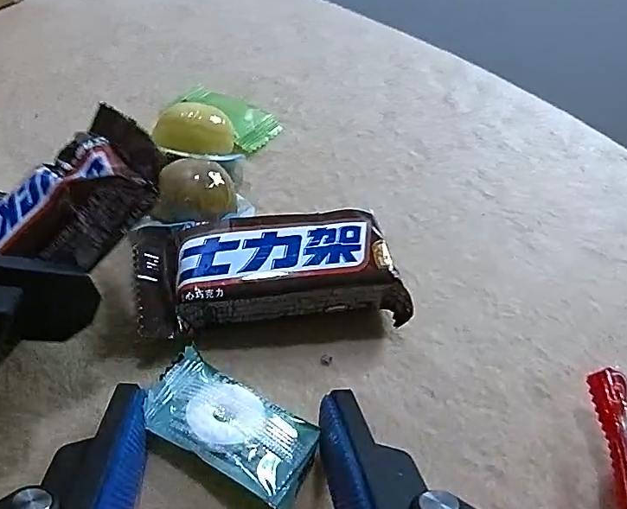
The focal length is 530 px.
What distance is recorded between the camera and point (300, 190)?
0.193 m

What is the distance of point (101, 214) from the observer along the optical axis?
11.6cm

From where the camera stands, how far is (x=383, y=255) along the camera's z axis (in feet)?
0.499

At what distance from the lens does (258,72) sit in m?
0.246

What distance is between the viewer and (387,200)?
0.198m

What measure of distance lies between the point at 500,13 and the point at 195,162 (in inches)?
24.33

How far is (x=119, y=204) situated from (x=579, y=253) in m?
0.176

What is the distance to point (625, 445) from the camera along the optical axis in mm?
128

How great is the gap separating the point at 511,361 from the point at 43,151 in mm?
183

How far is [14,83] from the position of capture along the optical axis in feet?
0.700

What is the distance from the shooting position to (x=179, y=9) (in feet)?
0.934

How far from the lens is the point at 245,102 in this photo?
0.743 ft

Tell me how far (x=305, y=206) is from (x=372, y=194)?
2.8 centimetres

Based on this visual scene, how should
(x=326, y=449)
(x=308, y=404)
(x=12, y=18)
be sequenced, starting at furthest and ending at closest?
(x=12, y=18) > (x=308, y=404) > (x=326, y=449)

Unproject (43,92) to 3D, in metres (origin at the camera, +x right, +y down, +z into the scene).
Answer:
(-0.120, -0.075, 0.211)

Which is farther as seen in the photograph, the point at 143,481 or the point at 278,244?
the point at 278,244

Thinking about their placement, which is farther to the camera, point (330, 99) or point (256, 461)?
point (330, 99)

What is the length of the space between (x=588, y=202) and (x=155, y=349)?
0.653 feet

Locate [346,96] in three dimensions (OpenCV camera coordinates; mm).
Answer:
(17, -74, 243)

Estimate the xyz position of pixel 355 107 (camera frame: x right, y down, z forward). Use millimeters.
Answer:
(20, -67, 238)

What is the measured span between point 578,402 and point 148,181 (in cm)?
14.4

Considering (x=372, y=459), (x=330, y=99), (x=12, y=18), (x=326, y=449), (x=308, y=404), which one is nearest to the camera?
(x=372, y=459)

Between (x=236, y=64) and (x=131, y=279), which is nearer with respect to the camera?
(x=131, y=279)
